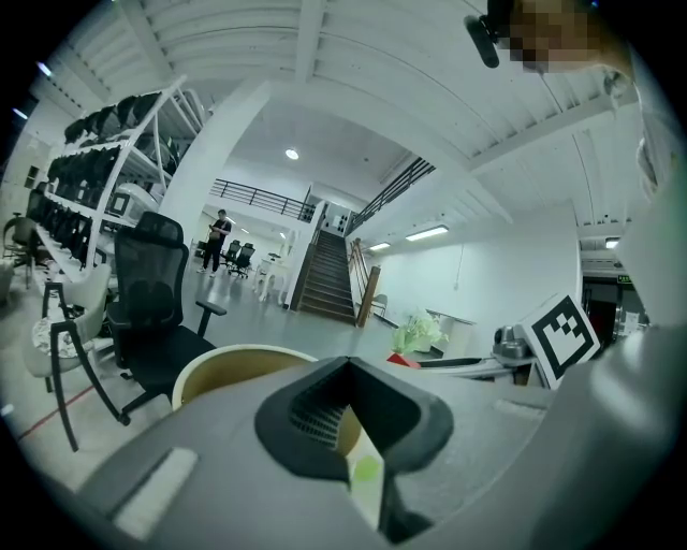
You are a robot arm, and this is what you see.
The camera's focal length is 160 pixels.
> How far back from the lens is the surface at [485, 210], in m?
Roughly 2.08m from the viewpoint.
> How far back from the lens is the surface at [383, 141], in m?
Roughly 4.07m from the viewpoint.
> How far back from the lens is the surface at [386, 225], in m?
Roughly 3.74m from the viewpoint.
> How far back from the lens is the surface at [420, 322], in m?
Roughly 0.45m from the viewpoint.
> How far back from the lens is the surface at [459, 169], in m?
Roughly 1.45m from the viewpoint.
> How far back from the lens is the surface at [266, 196], in m?
Roughly 5.37m from the viewpoint.
> How far away from the viewer does the surface at [213, 230] sit, in m?
Approximately 2.95m.
